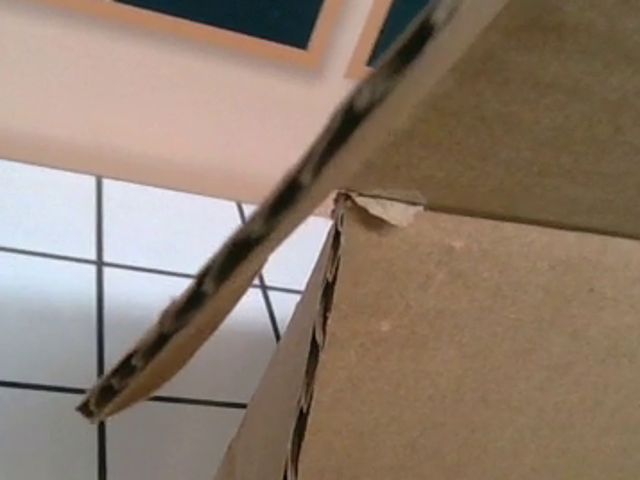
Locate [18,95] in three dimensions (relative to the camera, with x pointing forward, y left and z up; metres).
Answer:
(0.437, 0.191, 0.092)

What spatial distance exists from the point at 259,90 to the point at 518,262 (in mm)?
388

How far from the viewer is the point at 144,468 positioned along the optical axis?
28.9 centimetres

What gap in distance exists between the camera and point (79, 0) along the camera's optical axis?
1.372 feet

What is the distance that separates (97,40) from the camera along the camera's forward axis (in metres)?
0.43

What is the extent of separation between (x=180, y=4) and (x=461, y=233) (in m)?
0.38

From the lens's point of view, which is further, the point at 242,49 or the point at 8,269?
the point at 242,49

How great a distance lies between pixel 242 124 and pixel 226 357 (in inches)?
7.41

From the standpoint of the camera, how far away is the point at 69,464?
27.6 cm

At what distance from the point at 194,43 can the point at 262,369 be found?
0.21 m

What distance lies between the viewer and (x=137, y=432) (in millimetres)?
303

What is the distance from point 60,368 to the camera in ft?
1.04

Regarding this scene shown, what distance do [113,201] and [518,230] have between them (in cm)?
37.8

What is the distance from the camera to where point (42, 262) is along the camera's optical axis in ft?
1.23

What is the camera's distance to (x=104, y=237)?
416 mm

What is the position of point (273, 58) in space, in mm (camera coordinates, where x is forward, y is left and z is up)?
(472, 31, 119)

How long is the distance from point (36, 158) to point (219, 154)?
0.12 m

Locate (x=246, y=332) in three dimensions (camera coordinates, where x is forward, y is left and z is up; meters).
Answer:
(0.390, 0.041, -0.051)

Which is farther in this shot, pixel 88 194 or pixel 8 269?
pixel 88 194

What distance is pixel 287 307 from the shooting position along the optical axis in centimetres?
42.5
